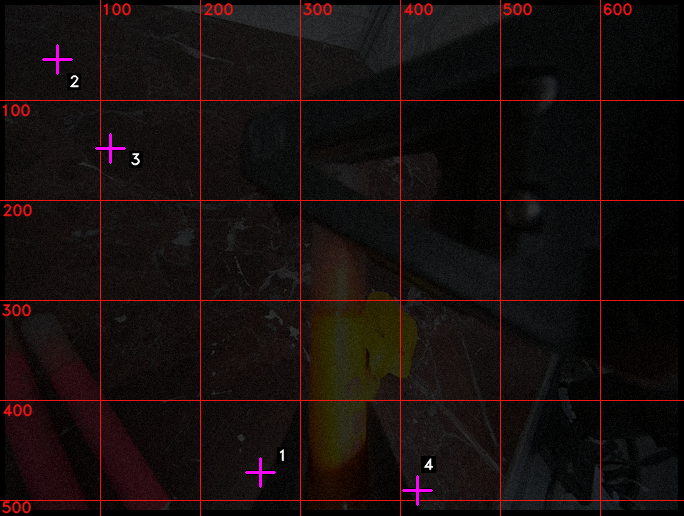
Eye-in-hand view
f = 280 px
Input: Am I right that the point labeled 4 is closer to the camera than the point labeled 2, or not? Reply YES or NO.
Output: YES
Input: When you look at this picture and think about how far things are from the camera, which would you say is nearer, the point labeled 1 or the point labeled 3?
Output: the point labeled 1
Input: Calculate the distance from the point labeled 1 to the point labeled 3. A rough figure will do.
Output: around 11 inches
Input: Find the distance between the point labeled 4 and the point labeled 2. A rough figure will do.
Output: around 20 inches
